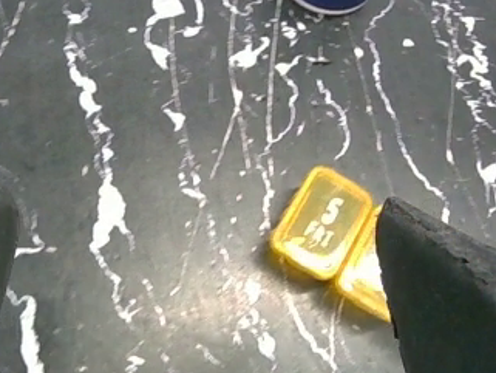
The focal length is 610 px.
Along its longest axis, the yellow-gold pill box at pixel 326,215 measures 42 mm.
The width across the yellow-gold pill box at pixel 326,215 works out to 29 mm.
